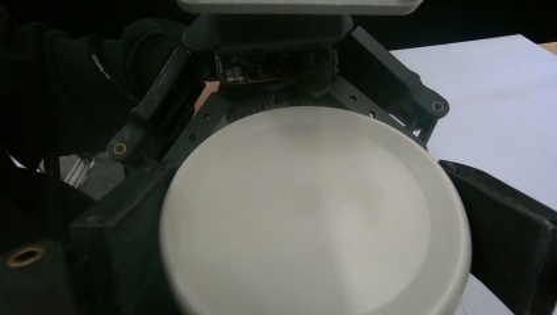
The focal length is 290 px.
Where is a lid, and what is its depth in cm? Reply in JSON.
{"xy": [314, 223], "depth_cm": 6.8}
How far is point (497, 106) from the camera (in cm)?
35.3
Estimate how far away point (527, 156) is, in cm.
29.6
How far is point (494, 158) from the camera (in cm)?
29.8
